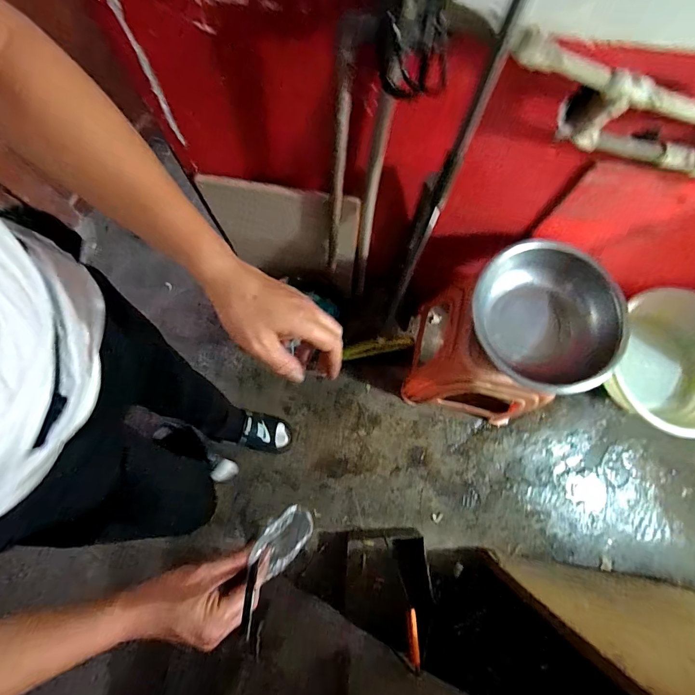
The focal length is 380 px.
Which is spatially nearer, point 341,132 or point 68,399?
point 68,399

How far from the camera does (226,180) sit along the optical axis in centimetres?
79.3

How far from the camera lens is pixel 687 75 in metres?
0.515

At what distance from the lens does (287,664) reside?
0.748 meters

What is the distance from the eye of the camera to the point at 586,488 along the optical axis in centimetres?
126.7

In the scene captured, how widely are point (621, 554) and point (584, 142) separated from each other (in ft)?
4.194

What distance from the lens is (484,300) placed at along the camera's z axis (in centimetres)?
87.7

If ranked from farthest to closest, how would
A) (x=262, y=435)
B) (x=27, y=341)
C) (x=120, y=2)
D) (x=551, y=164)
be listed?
(x=262, y=435)
(x=551, y=164)
(x=120, y=2)
(x=27, y=341)

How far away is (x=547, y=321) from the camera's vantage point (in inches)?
35.60

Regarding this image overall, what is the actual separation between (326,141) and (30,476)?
66.4 cm

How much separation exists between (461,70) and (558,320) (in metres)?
0.608

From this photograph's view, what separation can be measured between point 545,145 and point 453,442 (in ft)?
3.064

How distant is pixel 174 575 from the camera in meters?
0.396

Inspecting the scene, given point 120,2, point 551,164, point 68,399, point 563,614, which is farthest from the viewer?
point 563,614

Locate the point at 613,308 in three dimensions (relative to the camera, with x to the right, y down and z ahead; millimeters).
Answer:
(598, -87, 857)

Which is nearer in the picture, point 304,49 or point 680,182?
point 304,49

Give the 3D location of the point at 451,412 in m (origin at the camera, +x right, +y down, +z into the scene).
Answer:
(0.358, 0.223, 1.316)

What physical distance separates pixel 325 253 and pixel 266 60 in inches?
18.70

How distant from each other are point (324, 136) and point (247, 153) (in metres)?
0.154

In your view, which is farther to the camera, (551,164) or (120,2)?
(551,164)

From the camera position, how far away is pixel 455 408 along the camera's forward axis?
1.233 m

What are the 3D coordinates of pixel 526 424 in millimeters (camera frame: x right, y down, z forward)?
(611, 264, 1304)

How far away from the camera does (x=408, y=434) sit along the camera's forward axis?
51.88 inches
